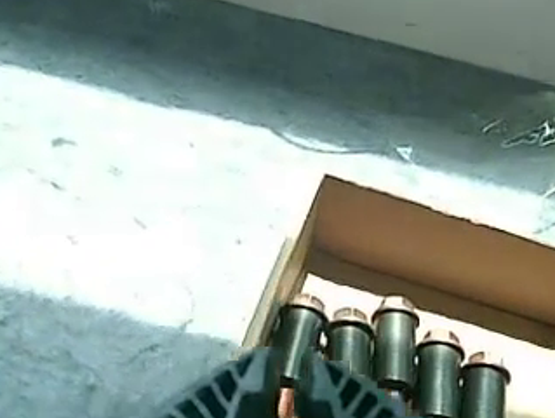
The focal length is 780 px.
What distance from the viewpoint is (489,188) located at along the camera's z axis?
1.417 ft

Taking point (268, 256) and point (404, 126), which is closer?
point (268, 256)

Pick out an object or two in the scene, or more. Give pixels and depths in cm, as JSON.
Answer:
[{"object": "box", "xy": [470, 260], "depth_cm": 34.7}]

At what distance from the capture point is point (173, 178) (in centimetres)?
39.2

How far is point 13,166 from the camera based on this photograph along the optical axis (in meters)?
0.379

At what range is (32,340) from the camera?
0.311m

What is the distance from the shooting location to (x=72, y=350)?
0.310m

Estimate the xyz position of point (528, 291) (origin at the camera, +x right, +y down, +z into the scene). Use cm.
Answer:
(11.4, 3.8, 35.0)

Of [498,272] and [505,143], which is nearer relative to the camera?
[498,272]

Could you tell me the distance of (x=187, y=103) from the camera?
0.438 meters

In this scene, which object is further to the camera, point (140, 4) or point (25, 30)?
point (140, 4)

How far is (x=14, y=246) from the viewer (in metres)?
0.343

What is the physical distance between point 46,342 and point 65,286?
2.9 centimetres

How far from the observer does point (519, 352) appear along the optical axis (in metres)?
0.346

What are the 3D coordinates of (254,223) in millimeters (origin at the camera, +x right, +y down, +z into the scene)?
(-11, 7, 379)

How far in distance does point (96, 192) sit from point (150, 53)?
12.4 centimetres

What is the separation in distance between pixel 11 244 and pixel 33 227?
14mm

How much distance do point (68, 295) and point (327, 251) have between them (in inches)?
4.58
